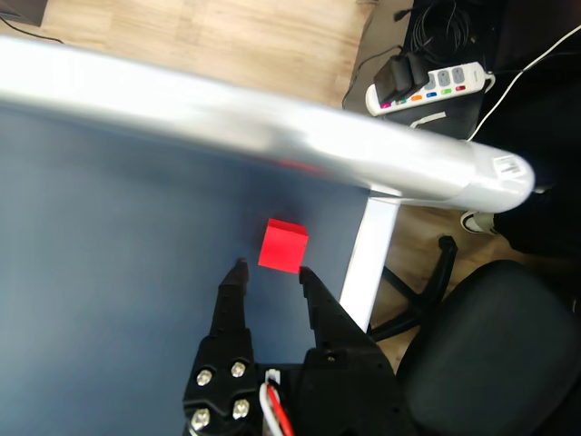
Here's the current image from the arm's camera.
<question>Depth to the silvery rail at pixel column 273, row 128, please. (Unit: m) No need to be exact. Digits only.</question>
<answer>0.06</answer>
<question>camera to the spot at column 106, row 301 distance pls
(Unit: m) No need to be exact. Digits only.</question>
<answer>0.16</answer>
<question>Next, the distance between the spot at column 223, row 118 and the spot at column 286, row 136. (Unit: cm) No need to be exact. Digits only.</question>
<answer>2</answer>
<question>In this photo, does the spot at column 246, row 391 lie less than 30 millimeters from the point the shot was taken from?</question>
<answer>no</answer>
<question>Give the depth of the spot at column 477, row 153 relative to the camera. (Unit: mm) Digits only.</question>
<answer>66</answer>
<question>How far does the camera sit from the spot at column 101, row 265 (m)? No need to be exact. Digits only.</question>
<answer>0.16</answer>
